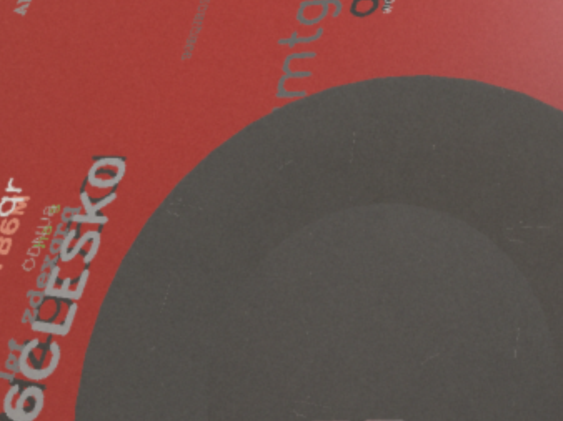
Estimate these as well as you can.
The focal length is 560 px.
**Question:** am i right that the spot at pixel (x=209, y=243) is further from camera than the spot at pixel (x=545, y=132)
Return a boolean.
**Answer:** True

**Question:** Is the spot at pixel (x=60, y=386) more in the foreground than the plate at pixel (x=427, y=318)? Return a boolean.
**Answer:** False

**Question:** Estimate the distance from the camera to the spot at pixel (x=24, y=253). (in centimetres)
**Answer:** About 32.5 cm.

